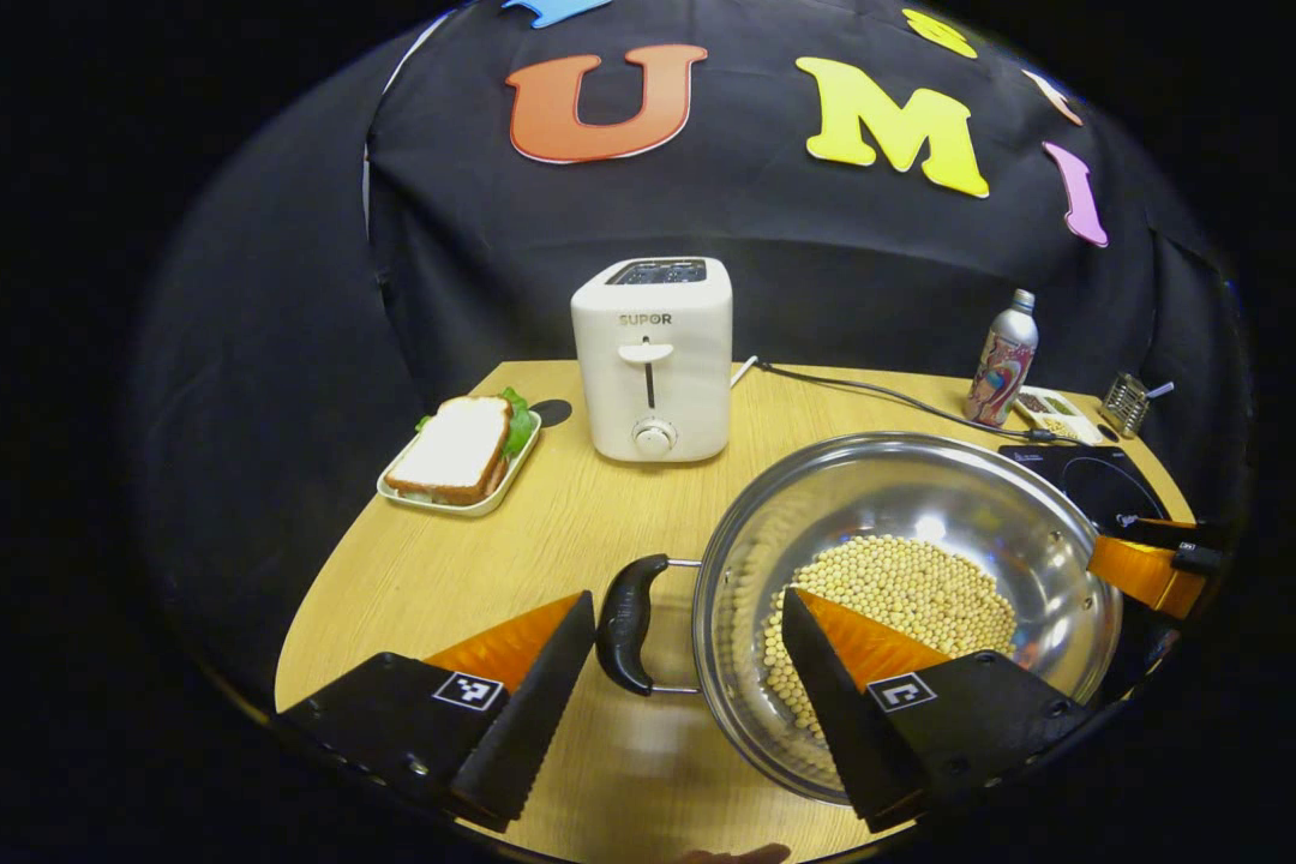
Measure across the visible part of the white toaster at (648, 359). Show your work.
Real size ≈ 10.6 cm
Edges: (577, 359), (731, 359)
Apparent size = 731 − 577 = 154 px
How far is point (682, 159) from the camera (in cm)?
38.2
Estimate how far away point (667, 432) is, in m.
0.274
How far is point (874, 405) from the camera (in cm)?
38.8
